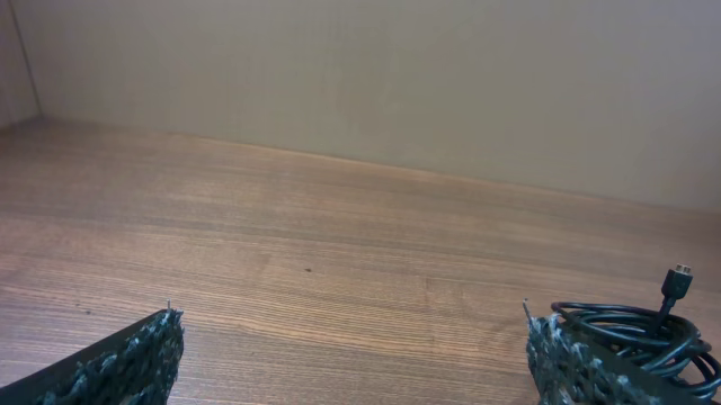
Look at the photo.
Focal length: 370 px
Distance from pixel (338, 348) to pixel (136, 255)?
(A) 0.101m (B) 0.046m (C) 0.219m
(C) 0.219m
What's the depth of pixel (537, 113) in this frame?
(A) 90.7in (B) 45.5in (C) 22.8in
(C) 22.8in
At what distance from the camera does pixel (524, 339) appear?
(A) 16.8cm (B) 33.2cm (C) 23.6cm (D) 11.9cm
(B) 33.2cm
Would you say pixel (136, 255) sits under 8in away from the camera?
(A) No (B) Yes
(A) No
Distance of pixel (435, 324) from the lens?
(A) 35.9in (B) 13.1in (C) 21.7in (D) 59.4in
(B) 13.1in
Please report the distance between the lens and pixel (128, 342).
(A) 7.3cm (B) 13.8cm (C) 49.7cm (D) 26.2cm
(A) 7.3cm
